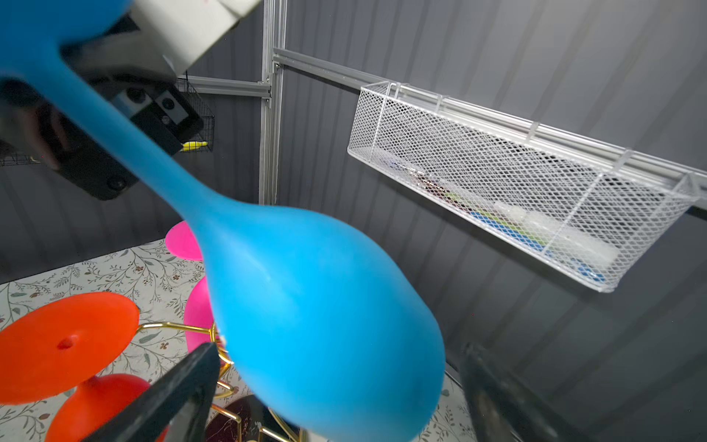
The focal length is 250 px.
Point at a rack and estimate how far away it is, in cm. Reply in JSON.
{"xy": [583, 210], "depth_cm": 25.2}
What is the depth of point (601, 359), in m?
0.371
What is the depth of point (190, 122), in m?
0.146
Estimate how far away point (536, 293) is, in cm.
40.9
